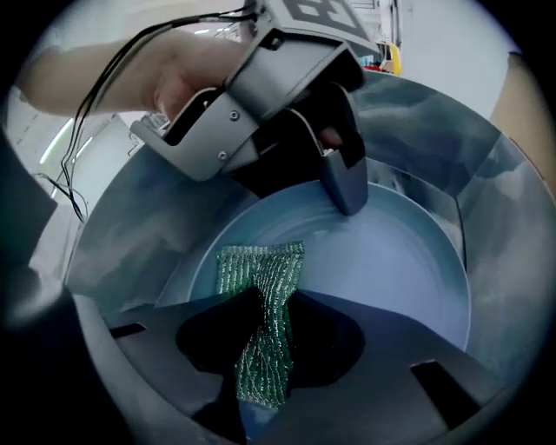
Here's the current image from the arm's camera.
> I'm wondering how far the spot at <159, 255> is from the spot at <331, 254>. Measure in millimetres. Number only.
186
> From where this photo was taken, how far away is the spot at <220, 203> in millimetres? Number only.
163
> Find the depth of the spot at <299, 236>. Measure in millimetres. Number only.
126
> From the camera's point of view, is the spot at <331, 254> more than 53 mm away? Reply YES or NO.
YES
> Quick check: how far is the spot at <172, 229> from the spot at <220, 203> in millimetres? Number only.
65
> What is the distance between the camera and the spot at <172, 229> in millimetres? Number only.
126
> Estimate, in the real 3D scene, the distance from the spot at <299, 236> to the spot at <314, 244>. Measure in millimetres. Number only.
17
